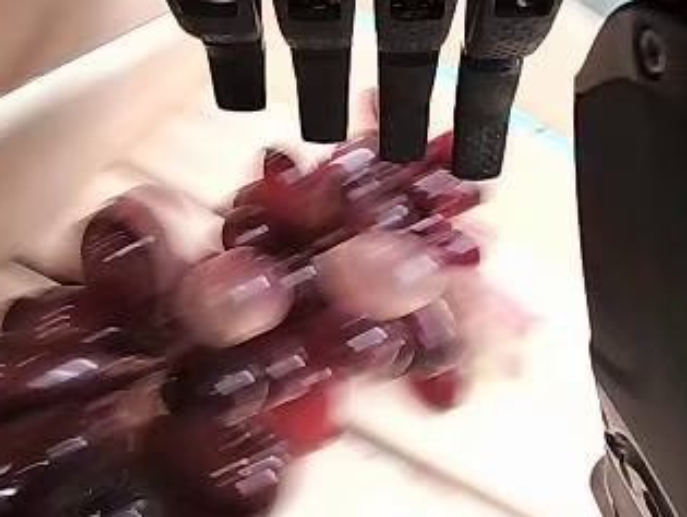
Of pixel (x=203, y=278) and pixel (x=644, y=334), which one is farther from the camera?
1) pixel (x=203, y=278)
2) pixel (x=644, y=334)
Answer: 1
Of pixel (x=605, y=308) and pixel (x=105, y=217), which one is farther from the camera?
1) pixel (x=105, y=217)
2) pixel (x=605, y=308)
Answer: 1
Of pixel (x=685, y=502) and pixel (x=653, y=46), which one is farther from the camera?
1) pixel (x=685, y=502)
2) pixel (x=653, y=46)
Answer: 1
